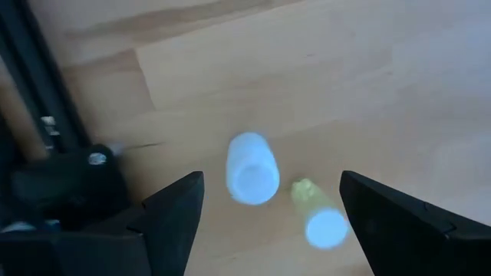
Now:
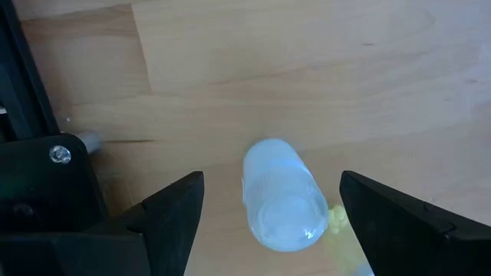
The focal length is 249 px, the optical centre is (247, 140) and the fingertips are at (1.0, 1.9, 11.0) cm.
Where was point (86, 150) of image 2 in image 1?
[113, 155]
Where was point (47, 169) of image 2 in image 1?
[89, 170]
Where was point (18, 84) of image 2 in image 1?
[62, 113]
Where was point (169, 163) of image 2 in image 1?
[174, 158]
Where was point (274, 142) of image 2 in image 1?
[247, 136]
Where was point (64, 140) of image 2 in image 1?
[99, 148]
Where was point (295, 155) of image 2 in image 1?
[265, 142]
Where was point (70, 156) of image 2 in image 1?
[105, 159]
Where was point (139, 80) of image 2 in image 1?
[145, 101]
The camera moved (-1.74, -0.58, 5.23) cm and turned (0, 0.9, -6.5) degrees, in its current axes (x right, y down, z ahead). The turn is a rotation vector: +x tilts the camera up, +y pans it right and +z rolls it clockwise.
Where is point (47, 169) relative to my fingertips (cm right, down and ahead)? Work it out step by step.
In image 1: (89, 170)
Lens distortion: small
Corrected for the turn = (89, 170) rotated by (0, -0.9, 6.5) degrees = (81, 152)
Shift in x = 81 - 47 = 34 px
Pixels from centre = 81 - 247 = -166 px
Depth = (focal length * move right - pixels from centre * move ahead) / shift = (249 * (-1.74) - (-166) * 5.23) / 34 = (-433.26 - (-868.18)) / 34 = 434.92 / 34 = 12.8 cm
Right of the camera = (x - centre x) * depth / focal length = (47 - 247) * 12.8 / 249 = -10.3 cm
Down from the camera = (y - centre y) * depth / focal length = (169 - 140) * 12.8 / 249 = 1.5 cm
From the fingertips = (right, down, depth) - fingertips = (-10.3, 1.5, 12.8) - (1.0, 1.9, 11.0) = (-11.3, -0.4, 1.8) cm
Is that point where the fingertips would close? no
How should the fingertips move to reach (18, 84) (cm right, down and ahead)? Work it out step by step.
In image 1: (62, 113)
Lens distortion: small
Corrected for the turn = (62, 113) rotated by (0, -0.9, 6.5) degrees = (60, 91)
Shift in x = 60 - 18 = 42 px
Pixels from centre = 60 - 247 = -187 px
Depth = (focal length * move right - pixels from centre * move ahead) / shift = (249 * (-1.74) - (-187) * 5.23) / 42 = (-433.26 - (-978.01)) / 42 = 544.75 / 42 = 13.0 cm
Right of the camera: about -12.2 cm
Down from the camera: about -2.9 cm
From the fingertips = (right, down, depth) - fingertips = (-12.2, -2.9, 13.0) - (1.0, 1.9, 11.0) = (-13.2, -4.8, 2.0) cm
Is that point where the fingertips would close? no
